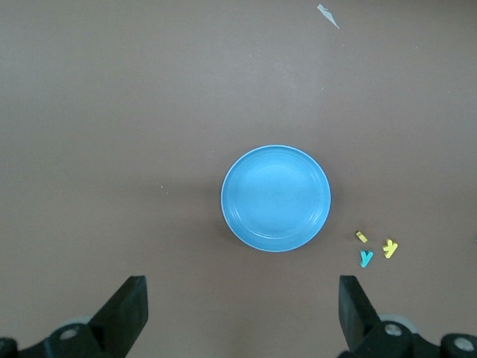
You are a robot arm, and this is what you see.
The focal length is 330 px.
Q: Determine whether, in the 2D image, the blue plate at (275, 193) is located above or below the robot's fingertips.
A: In the 2D image, the blue plate at (275, 193) is above the robot's fingertips.
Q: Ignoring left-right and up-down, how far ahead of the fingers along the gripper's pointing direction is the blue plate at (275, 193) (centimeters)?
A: About 44.0 cm along the axis.
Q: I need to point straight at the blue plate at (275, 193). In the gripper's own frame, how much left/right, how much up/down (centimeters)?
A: Go 3.0 cm right and 3.9 cm down.
